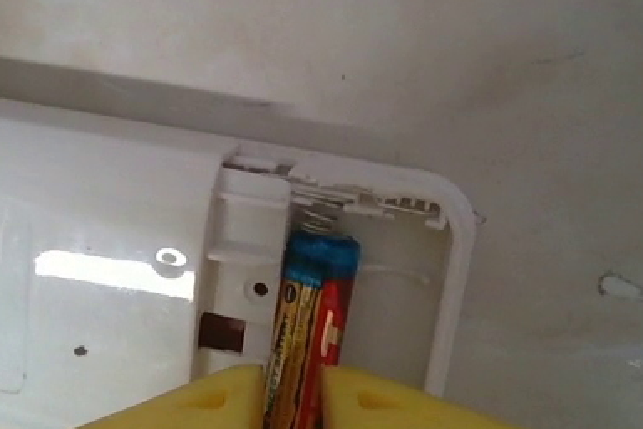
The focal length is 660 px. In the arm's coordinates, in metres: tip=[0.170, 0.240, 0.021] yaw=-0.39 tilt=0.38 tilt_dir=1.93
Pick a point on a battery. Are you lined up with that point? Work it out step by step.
Battery: pixel (307, 327)
Going straight down, the gripper lands at: (295, 397)
Error right in the image ≈ 0.002 m
Error up in the image ≈ 0.011 m
Image right, in the arm's axes = (cos(yaw), sin(yaw)) = (cos(-0.39), sin(-0.39)) = (0.925, -0.380)
Image up, in the arm's axes = (-sin(yaw), cos(yaw)) = (0.380, 0.925)
Move = error right * image right + error up * image up = 0.002 * (0.925, -0.380) + 0.011 * (0.380, 0.925) = (0.006, 0.009) m
Goal = tip + move = (0.170, 0.240) + (0.006, 0.009) = (0.176, 0.249) m
Length of the move = sqrt(0.006^2 + 0.009^2) = 0.011 m
Lined up (within 0.02 m)? 0.011 < 0.02, so yes
